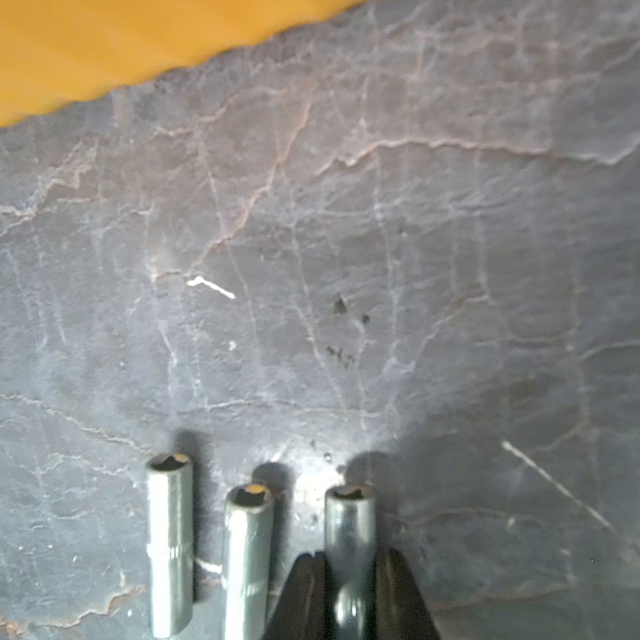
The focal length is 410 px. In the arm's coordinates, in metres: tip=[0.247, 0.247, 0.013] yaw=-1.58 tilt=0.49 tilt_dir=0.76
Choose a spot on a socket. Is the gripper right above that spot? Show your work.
Socket: pixel (349, 521)
Spot straight below the gripper: (350, 572)
Gap right in the image ~ 0.001 m
Gap up in the image ~ 0.014 m
Image right, in the arm's axes = (cos(yaw), sin(yaw)) = (cos(-1.58), sin(-1.58)) = (-0.009, -1.000)
Image up, in the arm's axes = (-sin(yaw), cos(yaw)) = (1.000, -0.009)
Move = gap right * image right + gap up * image up = 0.001 * (-0.009, -1.000) + 0.014 * (1.000, -0.009) = (0.014, -0.001) m
Goal = tip + move = (0.247, 0.247) + (0.014, -0.001) = (0.261, 0.246) m
Distance to move = sqrt(0.014**2 + (-0.001)**2) = 0.014 m
Lined up (within 0.02 m)? 0.014 < 0.02, so yes
